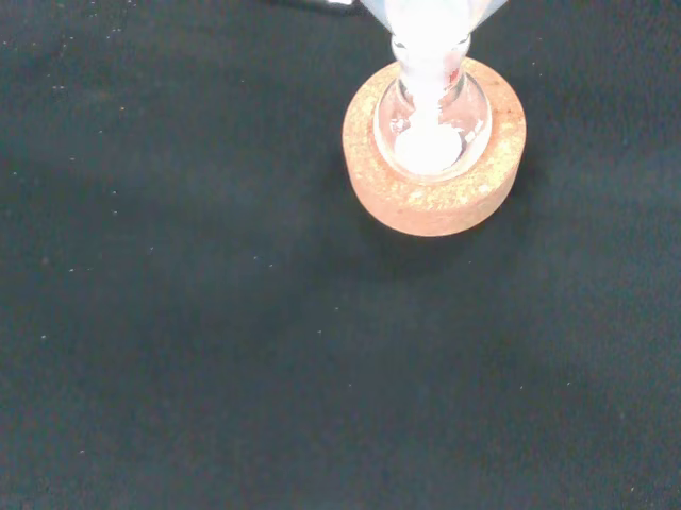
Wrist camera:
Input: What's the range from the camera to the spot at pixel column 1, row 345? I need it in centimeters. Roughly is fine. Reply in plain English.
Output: The camera sees the spot at pixel column 1, row 345 at a depth of 30 cm.
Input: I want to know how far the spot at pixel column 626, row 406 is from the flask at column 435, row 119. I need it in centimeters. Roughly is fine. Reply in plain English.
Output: Straight-line distance, the spot at pixel column 626, row 406 to the flask at column 435, row 119: 14 cm.
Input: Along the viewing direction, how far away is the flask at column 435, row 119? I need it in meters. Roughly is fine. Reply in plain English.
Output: Looking through the camera, the flask at column 435, row 119 is about 0.26 m away.
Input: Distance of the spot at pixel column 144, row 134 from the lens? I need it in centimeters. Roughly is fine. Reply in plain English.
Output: From where the picture was taken, the spot at pixel column 144, row 134 is about 34 cm away.
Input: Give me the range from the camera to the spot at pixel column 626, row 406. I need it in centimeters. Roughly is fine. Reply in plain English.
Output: Along the camera's viewing axis, the spot at pixel column 626, row 406 is 26 cm out.
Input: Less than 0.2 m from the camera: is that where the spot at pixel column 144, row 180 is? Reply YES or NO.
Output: NO
